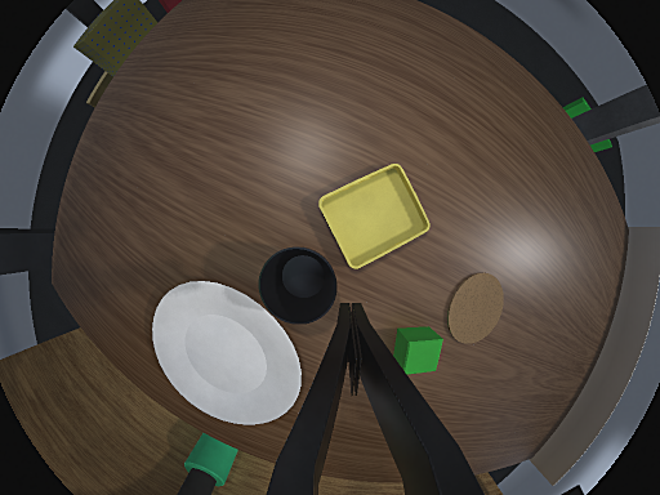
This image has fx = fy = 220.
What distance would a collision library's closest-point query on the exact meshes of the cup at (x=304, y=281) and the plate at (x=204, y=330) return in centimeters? 1.7 centimetres
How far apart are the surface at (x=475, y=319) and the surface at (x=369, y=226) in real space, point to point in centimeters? 17.8 centimetres
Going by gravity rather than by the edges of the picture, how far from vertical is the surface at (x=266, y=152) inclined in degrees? 90 deg
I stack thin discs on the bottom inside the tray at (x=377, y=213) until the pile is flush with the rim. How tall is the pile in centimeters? 1.0 centimetres
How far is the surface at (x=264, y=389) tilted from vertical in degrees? 69 deg
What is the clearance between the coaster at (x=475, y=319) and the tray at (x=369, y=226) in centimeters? 8.0 centimetres
